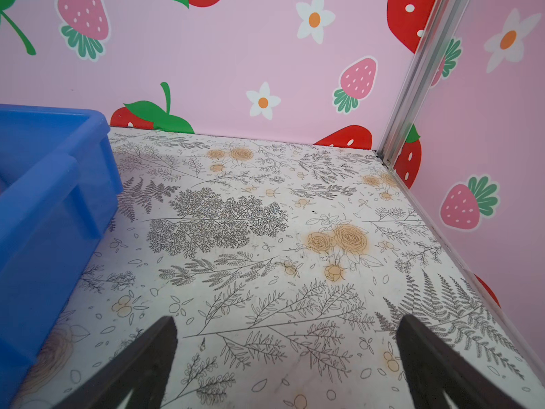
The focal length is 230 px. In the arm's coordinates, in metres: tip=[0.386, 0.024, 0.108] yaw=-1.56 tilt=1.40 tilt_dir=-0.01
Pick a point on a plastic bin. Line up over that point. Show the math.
Plastic bin: pixel (60, 191)
Spot straight below the gripper: (264, 406)
Offset right in the picture ≈ -0.139 m
Offset up in the picture ≈ 0.074 m
Picture right, in the arm's axes = (cos(yaw), sin(yaw)) = (cos(-1.56), sin(-1.56)) = (0.011, -1.000)
Picture up, in the arm's axes = (-sin(yaw), cos(yaw)) = (1.000, 0.011)
Move = offset right * picture right + offset up * picture up = -0.139 * (0.011, -1.000) + 0.074 * (1.000, 0.011) = (0.072, 0.140) m
Goal = tip + move = (0.386, 0.024) + (0.072, 0.140) = (0.458, 0.164) m
Length of the move = sqrt(0.072^2 + 0.140^2) = 0.157 m
Lined up to begin with (within 0.02 m)? 0.157 >= 0.02, so no
